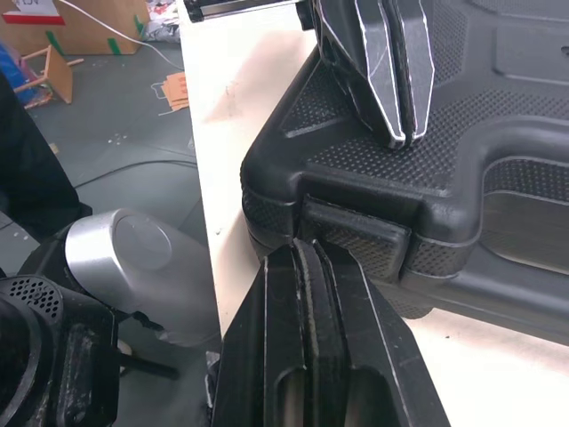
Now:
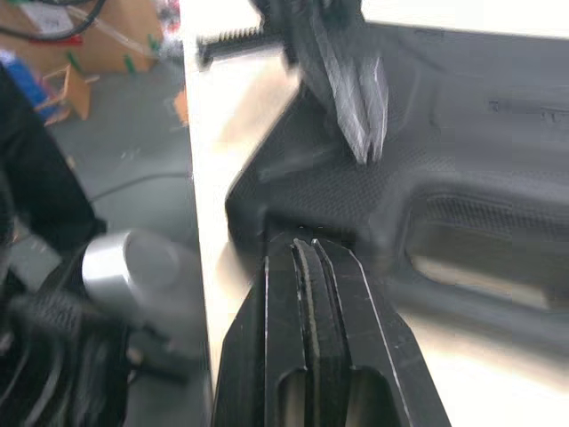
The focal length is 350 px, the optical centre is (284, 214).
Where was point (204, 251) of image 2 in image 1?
[207, 220]
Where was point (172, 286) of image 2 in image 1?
[165, 269]
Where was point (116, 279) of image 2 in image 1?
[102, 262]
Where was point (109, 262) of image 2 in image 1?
[94, 244]
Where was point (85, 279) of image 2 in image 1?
[69, 262]
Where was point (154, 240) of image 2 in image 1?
[145, 220]
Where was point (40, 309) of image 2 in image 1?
[17, 291]
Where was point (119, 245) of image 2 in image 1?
[106, 225]
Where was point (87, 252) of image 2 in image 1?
[70, 233]
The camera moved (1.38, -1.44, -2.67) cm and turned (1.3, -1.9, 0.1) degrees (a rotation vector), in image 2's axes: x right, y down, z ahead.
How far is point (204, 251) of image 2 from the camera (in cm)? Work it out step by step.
Match in image 1: (207, 220)
Lens distortion: small
Corrected for the turn = (207, 220) rotated by (-1.3, 1.9, -0.1) degrees = (219, 228)
Disparity in y = 228 − 251 = -23 px
Pixels from centre = 228 − 214 = 14 px
Depth = (focal length × move down − pixels from centre × move ahead) ÷ disparity = (350 × (-1.44) − 14 × (-2.67)) ÷ (-23) = (-504 − (-37.38)) ÷ (-23) = -466.62 ÷ (-23) = 20.3 cm
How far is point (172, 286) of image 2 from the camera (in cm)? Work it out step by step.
Match in image 1: (165, 269)
Lens distortion: small
Corrected for the turn = (165, 269) rotated by (-1.3, 1.9, -0.1) degrees = (177, 277)
Disparity in y = 277 − 286 = -9 px, too small to triangulate
Depth by eye ≈ 36.1 cm
